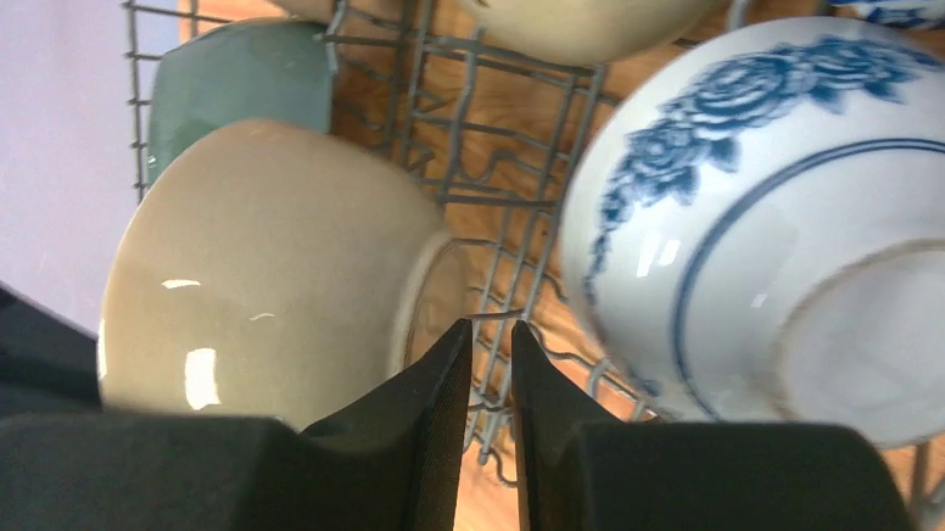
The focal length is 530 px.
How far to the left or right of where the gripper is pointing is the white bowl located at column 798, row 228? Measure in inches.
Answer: right by 2.3 in
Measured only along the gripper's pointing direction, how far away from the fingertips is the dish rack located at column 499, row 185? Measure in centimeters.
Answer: 12.3 cm
